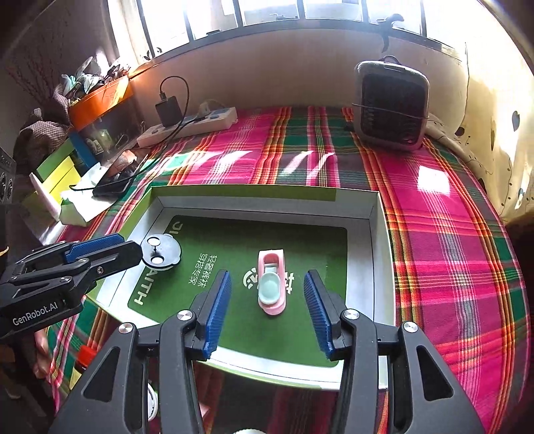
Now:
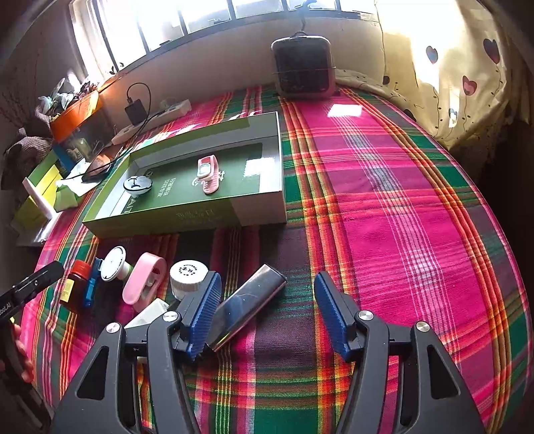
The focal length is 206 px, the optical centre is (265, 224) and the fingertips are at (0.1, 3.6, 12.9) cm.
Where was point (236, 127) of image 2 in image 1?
[315, 197]
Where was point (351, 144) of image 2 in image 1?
[447, 253]
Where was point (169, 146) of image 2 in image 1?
[211, 194]
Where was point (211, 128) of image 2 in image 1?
[278, 184]
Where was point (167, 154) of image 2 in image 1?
[207, 202]
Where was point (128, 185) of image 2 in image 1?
[147, 252]
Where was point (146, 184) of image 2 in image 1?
[172, 256]
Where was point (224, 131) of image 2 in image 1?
[298, 198]
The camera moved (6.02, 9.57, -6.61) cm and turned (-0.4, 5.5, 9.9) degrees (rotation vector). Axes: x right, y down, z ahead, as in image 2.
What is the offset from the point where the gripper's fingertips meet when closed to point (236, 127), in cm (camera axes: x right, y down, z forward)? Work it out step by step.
In image 1: (315, 197)
Lens distortion: too large to triangulate
Depth ≈ 24.5 cm
Right of the camera ≈ -3.8 cm
Down from the camera ≈ -12.5 cm
From the fingertips = (right, down, depth) - fingertips = (-3.8, -12.5, 24.5) - (0.1, 3.6, 12.9) = (-3.9, -16.1, 11.6) cm
Is that point where the fingertips would close? no
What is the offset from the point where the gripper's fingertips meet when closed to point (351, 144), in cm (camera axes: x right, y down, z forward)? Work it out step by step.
In image 1: (447, 253)
Lens distortion: too large to triangulate
Depth ≈ 22.3 cm
Right of the camera ≈ 10.6 cm
Down from the camera ≈ -9.8 cm
From the fingertips = (right, down, depth) - fingertips = (10.6, -9.8, 22.3) - (0.1, 3.6, 12.9) = (10.5, -13.4, 9.4) cm
Is that point where the fingertips would close? no
